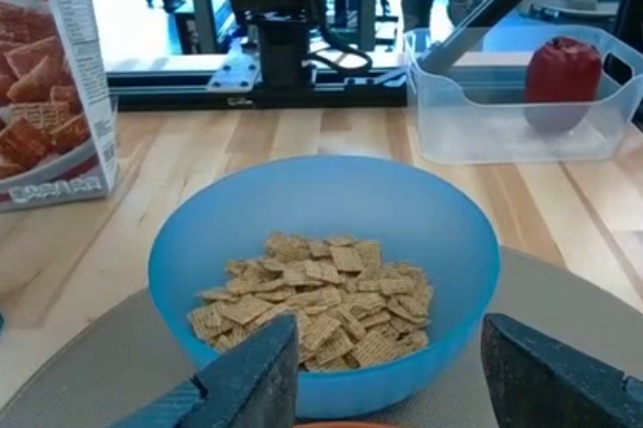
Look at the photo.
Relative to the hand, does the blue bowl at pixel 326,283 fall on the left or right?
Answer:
left
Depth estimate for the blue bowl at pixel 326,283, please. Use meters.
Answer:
~0.281 metres
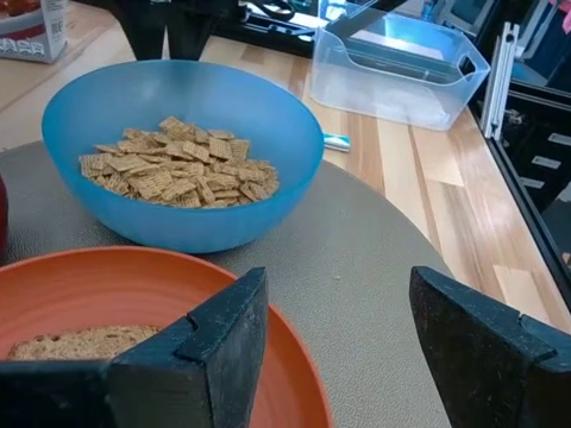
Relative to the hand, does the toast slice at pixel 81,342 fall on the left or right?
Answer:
left
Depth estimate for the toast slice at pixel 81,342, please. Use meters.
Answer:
~0.186 metres
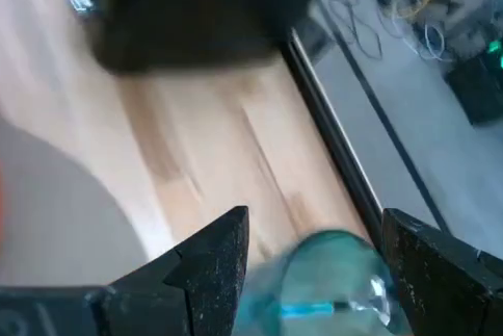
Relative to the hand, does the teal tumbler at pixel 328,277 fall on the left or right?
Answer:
right
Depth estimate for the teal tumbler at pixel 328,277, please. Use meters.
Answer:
~0.201 metres
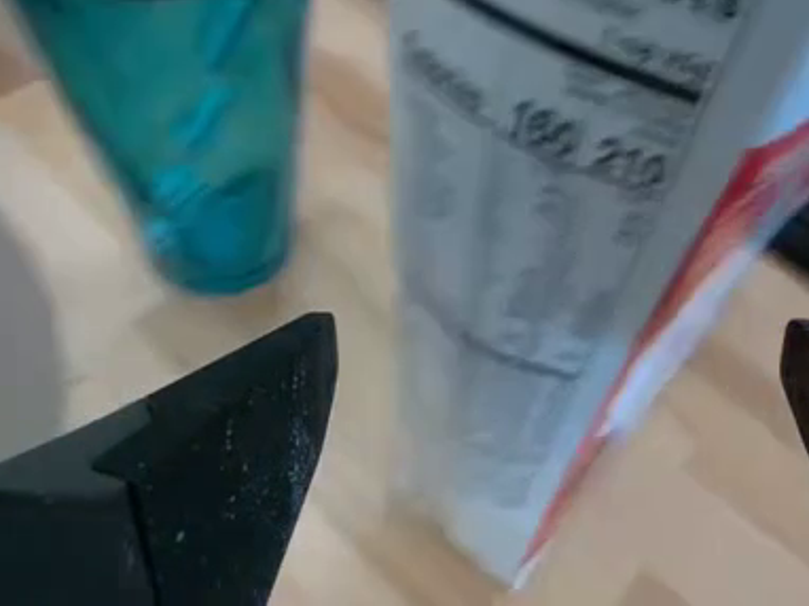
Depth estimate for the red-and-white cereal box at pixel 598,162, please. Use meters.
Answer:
~0.091 metres
